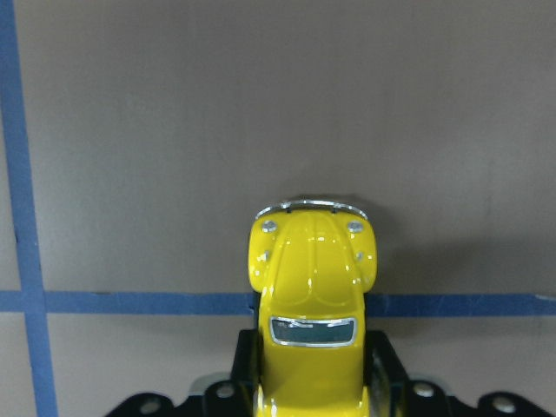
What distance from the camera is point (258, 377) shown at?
0.441 feet

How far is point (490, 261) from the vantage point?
0.166 m

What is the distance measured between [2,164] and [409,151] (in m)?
0.168

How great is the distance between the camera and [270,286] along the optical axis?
13.6 cm

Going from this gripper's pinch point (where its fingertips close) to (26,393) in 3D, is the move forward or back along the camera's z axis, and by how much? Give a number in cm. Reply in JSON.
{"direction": "forward", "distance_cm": 2.4}

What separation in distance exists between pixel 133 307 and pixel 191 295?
0.026m

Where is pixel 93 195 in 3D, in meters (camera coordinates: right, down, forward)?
(-0.078, -0.006, 0.168)

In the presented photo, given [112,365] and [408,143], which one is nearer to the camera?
[408,143]

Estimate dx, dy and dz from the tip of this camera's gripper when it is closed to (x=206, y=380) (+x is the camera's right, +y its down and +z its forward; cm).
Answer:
(-4.5, 1.8, 1.8)

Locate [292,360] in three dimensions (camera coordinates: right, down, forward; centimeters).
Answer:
(0.4, 5.0, 13.5)

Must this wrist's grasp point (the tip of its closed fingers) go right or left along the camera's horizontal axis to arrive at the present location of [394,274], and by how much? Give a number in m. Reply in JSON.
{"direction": "right", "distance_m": 0.035}

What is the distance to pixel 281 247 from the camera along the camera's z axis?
139 millimetres

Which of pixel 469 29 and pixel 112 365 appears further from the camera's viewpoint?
pixel 112 365

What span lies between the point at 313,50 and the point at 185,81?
0.168 ft

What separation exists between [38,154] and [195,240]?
0.242 feet

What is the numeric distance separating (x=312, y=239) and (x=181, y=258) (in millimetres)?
63

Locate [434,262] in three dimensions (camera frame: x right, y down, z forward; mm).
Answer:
(64, 22, 167)

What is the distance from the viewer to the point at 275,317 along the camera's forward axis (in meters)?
0.134

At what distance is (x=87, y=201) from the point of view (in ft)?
0.553

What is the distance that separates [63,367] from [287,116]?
0.490 ft

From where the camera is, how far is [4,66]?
16.1cm

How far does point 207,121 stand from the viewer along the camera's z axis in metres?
0.161

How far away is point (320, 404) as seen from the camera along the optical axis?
130mm

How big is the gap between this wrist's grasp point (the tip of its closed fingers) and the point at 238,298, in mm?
38

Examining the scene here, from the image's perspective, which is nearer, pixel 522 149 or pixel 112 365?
pixel 522 149
